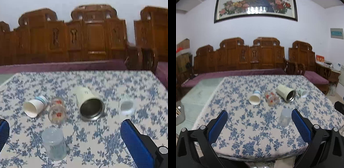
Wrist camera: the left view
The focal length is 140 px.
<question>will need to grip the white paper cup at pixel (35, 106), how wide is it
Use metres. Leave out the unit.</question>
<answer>0.064</answer>
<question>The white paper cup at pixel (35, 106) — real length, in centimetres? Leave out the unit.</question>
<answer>10.5</answer>
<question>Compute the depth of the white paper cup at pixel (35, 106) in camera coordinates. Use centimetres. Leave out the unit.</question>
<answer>49.9</answer>
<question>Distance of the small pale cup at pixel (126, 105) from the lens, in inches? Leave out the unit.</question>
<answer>18.2</answer>
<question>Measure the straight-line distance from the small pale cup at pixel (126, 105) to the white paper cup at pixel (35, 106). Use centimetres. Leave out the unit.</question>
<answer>33.7</answer>
